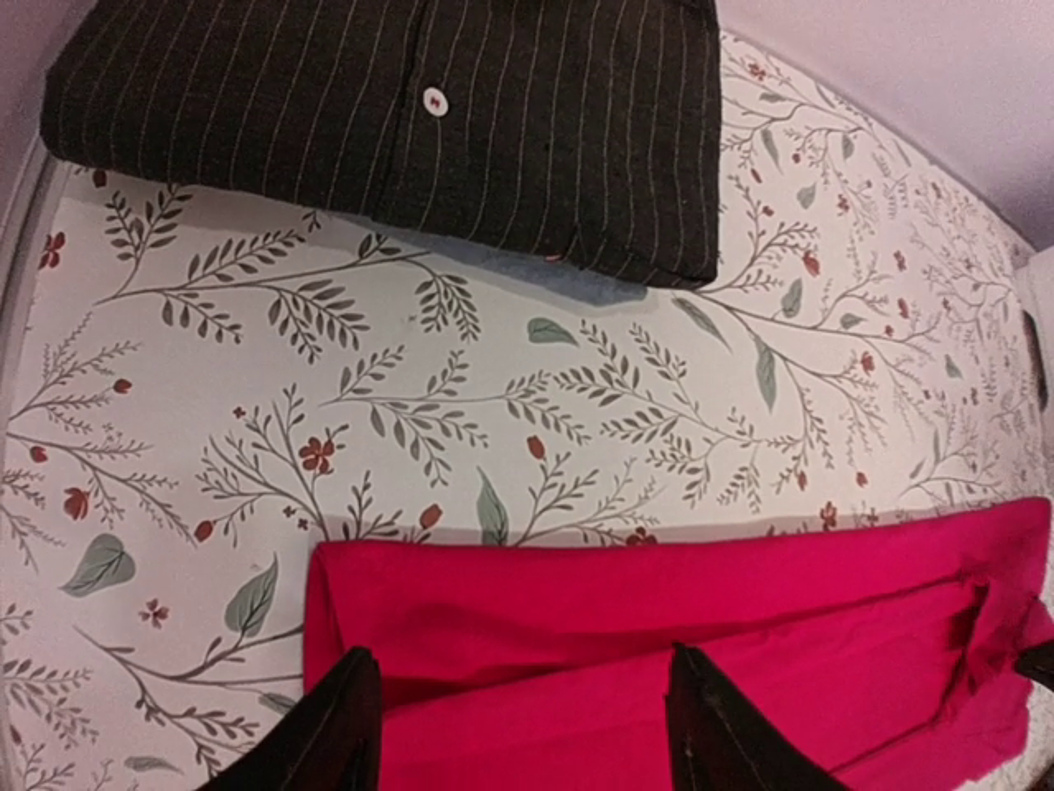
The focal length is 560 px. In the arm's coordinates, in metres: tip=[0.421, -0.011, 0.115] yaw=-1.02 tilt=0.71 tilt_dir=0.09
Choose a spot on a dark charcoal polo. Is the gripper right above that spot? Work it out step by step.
Dark charcoal polo: pixel (565, 135)
Going straight down, the gripper lands at: (419, 582)
Offset right in the image ≈ 0.044 m
Offset up in the image ≈ 0.165 m
Image right, in the arm's axes = (cos(yaw), sin(yaw)) = (cos(-1.02), sin(-1.02)) = (0.523, -0.852)
Image up, in the arm's axes = (-sin(yaw), cos(yaw)) = (0.852, 0.523)
Move = offset right × image right + offset up × image up = 0.044 × (0.523, -0.852) + 0.165 × (0.852, 0.523) = (0.164, 0.049) m
Goal = tip + move = (0.421, -0.011) + (0.164, 0.049) = (0.585, 0.038) m
Distance to move = √(0.164² + 0.049²) = 0.171 m
Lined up (within 0.02 m)? 0.171 ≥ 0.02, so no
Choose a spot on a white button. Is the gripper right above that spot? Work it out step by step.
White button: pixel (437, 106)
Going straight down, the gripper lands at: (419, 582)
Offset right in the image ≈ -0.007 m (as if seen from straight overhead; perspective puts the point's pixel right of the landing spot)
Offset up in the image ≈ 0.164 m
Image right, in the arm's axes = (cos(yaw), sin(yaw)) = (cos(-1.02), sin(-1.02)) = (0.523, -0.852)
Image up, in the arm's axes = (-sin(yaw), cos(yaw)) = (0.852, 0.523)
Move = offset right × image right + offset up × image up = -0.007 × (0.523, -0.852) + 0.164 × (0.852, 0.523) = (0.136, 0.092) m
Goal = tip + move = (0.421, -0.011) + (0.136, 0.092) = (0.557, 0.081) m
Distance to move = √(0.136² + 0.092²) = 0.164 m
Lined up (within 0.02 m)? 0.164 ≥ 0.02, so no
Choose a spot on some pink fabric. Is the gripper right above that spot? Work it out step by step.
Pink fabric: pixel (873, 641)
Going straight down, the gripper lands at: (419, 582)
Offset right in the image ≈ 0.266 m
Offset up in the image ≈ -0.069 m
Image right, in the arm's axes = (cos(yaw), sin(yaw)) = (cos(-1.02), sin(-1.02)) = (0.523, -0.852)
Image up, in the arm's axes = (-sin(yaw), cos(yaw)) = (0.852, 0.523)
Move = offset right × image right + offset up × image up = 0.266 × (0.523, -0.852) + (-0.069) × (0.852, 0.523) = (0.080, -0.263) m
Goal = tip + move = (0.421, -0.011) + (0.080, -0.263) = (0.501, -0.274) m
Distance to move = √(0.080² + (-0.263)²) = 0.275 m
Lined up (within 0.02 m)? 0.275 ≥ 0.02, so no
